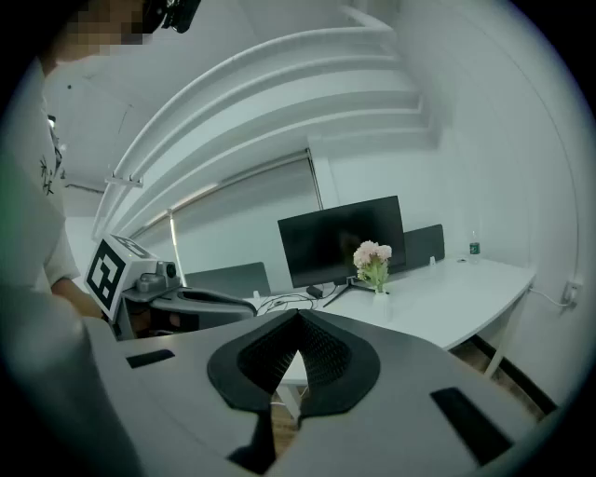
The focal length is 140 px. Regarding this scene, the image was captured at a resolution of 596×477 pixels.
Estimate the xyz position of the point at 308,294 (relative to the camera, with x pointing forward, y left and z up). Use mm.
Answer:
(812, -59, -342)

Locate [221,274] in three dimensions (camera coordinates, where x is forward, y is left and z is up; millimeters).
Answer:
(930, 563, -263)

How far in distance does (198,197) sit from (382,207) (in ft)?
5.189

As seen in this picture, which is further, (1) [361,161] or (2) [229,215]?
(2) [229,215]

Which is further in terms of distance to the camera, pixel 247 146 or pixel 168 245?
pixel 168 245

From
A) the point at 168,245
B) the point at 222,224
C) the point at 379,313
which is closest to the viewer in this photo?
the point at 379,313

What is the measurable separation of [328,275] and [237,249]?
34.00 inches

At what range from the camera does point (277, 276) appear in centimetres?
112.2

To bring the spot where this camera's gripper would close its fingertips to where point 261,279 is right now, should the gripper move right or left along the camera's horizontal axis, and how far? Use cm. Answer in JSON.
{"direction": "left", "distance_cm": 23.7}

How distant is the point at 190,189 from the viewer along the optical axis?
1.192 metres

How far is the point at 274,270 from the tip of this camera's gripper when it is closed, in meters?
1.060

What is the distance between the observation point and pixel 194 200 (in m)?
1.270

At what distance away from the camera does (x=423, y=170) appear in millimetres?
727

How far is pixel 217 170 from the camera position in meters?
1.052

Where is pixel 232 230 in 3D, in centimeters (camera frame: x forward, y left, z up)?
(118.7, 59.4, 6.8)

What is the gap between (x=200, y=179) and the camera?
1.104 m

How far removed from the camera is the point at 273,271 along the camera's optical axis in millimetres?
1127

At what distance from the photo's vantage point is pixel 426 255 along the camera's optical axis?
709 mm

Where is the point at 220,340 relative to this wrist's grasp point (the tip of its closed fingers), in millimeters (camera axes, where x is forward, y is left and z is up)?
(-51, 32, 2)

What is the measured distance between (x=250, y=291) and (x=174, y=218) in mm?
1380

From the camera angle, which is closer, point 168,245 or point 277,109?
point 277,109

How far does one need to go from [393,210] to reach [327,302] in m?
0.564

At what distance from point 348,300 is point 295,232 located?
1.394 feet

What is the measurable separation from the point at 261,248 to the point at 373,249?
2.955 ft

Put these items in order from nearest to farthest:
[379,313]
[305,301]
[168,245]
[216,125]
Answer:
[379,313] < [305,301] < [216,125] < [168,245]

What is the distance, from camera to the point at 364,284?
2.466 feet

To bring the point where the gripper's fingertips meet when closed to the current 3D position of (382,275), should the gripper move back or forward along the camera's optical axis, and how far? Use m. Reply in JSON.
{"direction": "forward", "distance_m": 0.321}
